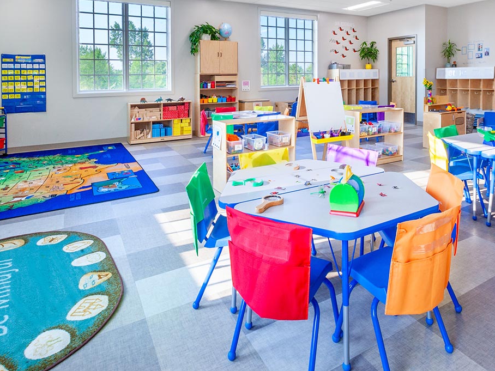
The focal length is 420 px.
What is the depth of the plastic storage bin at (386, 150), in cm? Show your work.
Edge pixels: (375, 144), (398, 148)
True size ≈ 42.0 cm
Apparent size = √((398 - 375)² + (148 - 144)²) = 23 px
Depth = focal length × true size / apparent size = 420 × 42.0 / 23 = 767.0 cm
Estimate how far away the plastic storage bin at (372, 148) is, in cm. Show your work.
Edge pixels: (361, 145), (383, 153)
True size ≈ 42.2 cm
Apparent size = √((383 - 361)² + (153 - 145)²) = 23 px
Depth = focal length × true size / apparent size = 420 × 42.2 / 23 = 770.6 cm
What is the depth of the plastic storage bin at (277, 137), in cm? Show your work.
Edge pixels: (267, 138), (290, 138)
True size ≈ 33.0 cm
Apparent size = 290 - 267 = 23 px
Depth = focal length × true size / apparent size = 420 × 33.0 / 23 = 602.6 cm
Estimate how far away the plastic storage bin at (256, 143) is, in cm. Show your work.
Edge pixels: (243, 142), (266, 142)
True size ≈ 31.9 cm
Apparent size = 266 - 243 = 23 px
Depth = focal length × true size / apparent size = 420 × 31.9 / 23 = 582.5 cm
